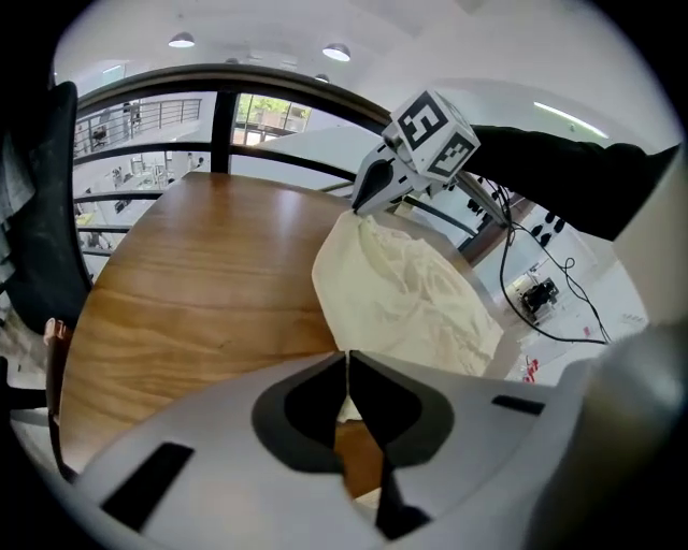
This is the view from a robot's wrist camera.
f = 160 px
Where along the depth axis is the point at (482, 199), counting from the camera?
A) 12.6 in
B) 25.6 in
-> B
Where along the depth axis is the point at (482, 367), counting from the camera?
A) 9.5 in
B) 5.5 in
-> A
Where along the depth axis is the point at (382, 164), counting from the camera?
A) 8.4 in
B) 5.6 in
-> A
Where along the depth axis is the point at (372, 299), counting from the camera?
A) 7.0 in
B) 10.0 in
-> B
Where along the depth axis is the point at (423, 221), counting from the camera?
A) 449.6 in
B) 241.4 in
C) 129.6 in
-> C
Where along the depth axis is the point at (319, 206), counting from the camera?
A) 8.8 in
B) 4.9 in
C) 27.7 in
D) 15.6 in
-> D
